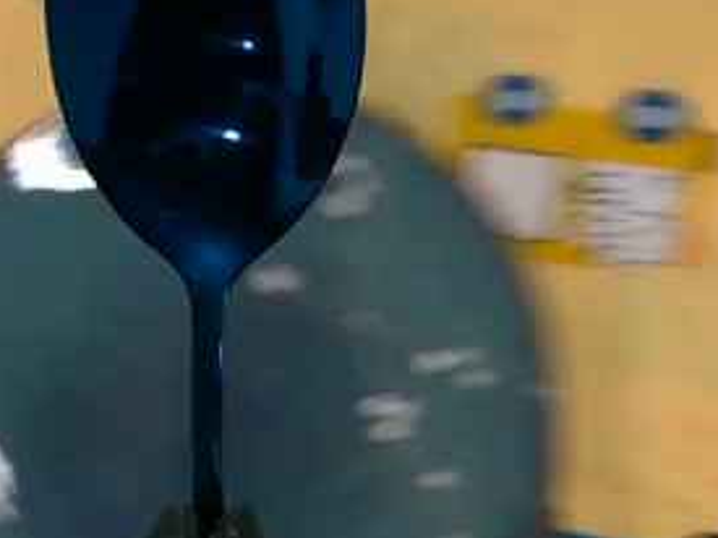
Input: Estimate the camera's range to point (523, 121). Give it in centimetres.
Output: Maybe 33.6 centimetres.
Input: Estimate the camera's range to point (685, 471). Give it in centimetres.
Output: Maybe 30.5 centimetres.
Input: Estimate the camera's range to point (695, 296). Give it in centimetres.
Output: Maybe 31.7 centimetres.
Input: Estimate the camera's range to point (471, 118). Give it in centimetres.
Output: Maybe 33.8 centimetres.
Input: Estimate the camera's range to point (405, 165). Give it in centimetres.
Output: Maybe 31.7 centimetres.
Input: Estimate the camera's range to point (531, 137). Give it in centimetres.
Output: Maybe 33.4 centimetres.
